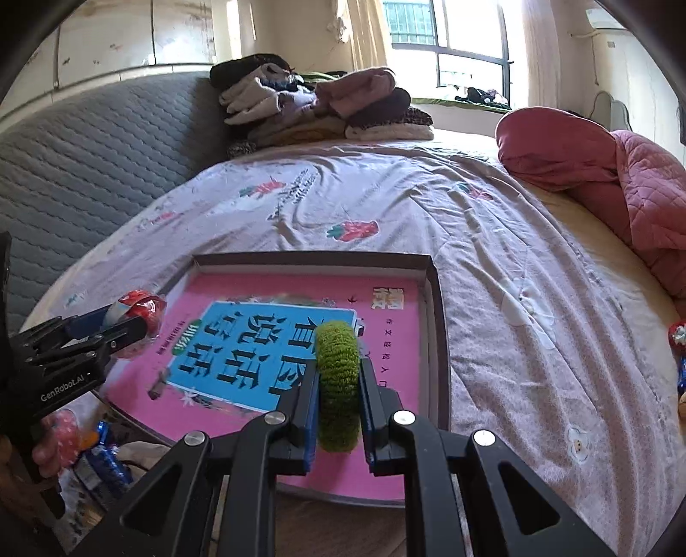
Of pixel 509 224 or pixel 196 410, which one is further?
pixel 509 224

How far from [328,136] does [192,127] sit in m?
0.635

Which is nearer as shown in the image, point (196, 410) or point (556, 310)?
point (196, 410)

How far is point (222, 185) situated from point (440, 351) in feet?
2.221

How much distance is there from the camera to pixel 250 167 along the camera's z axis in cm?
71.0

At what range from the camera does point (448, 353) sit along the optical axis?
160 mm

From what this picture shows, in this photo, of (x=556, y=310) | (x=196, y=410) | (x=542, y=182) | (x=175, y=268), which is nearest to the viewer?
(x=196, y=410)

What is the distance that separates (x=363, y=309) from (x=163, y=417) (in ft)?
0.677

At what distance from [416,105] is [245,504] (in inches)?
114.66

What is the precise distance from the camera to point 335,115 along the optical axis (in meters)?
0.981

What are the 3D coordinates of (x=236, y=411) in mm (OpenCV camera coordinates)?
(-78, 84, 174)

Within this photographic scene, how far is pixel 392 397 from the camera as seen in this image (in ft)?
0.291

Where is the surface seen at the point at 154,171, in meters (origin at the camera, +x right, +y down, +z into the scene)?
(-0.699, -0.484, 0.721)

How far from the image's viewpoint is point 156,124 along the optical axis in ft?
2.192

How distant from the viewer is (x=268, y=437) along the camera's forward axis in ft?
0.219

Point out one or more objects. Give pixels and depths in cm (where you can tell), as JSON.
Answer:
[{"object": "blue packet", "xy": [101, 467]}, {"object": "shallow grey box lid", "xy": [437, 300], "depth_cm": 21.0}, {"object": "fuzzy green ring", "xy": [338, 377]}, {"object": "toy", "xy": [139, 306], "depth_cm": 16.6}]

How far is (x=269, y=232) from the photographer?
38.6 centimetres

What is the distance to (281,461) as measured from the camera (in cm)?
6.2
